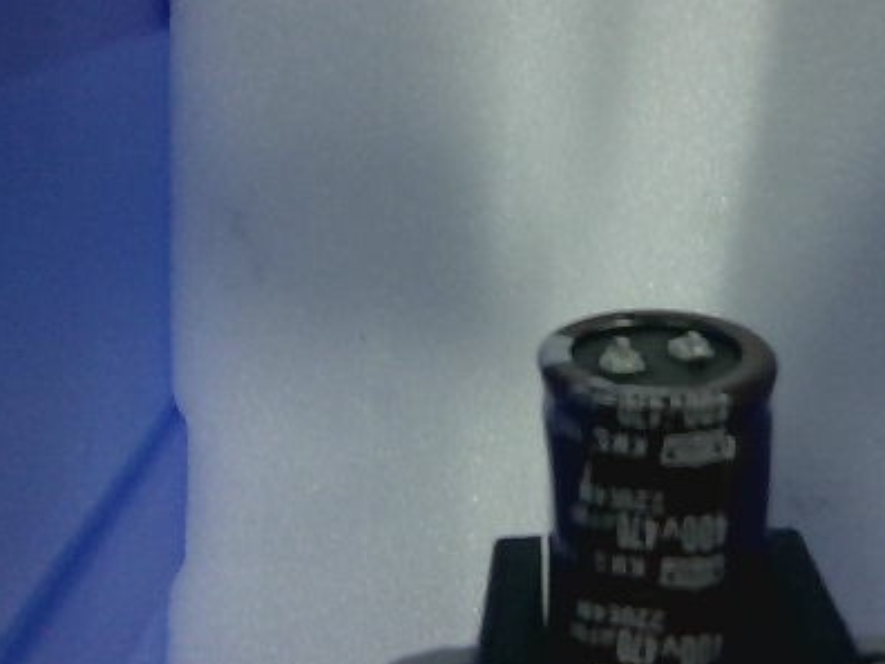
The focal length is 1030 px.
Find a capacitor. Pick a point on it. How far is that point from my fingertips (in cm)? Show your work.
Where the fingertips would meet: pixel (646, 596), depth ≈ 16.0 cm
Capacitor: pixel (655, 394), depth ≈ 12.2 cm
Ahead = object depth − fingertip depth = 12.2 − 16.0 = -3.8 cm
Right of the fingertips ≈ -0.1 cm
Down from the fingertips ≈ -3.8 cm
Straight-line distance = √(ahead² + right² + down²) = √((-3.8)² + (-0.1)² + (-3.8)²) = 5.4 cm
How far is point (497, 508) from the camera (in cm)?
22.3
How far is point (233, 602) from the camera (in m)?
0.23
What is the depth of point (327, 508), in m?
0.22
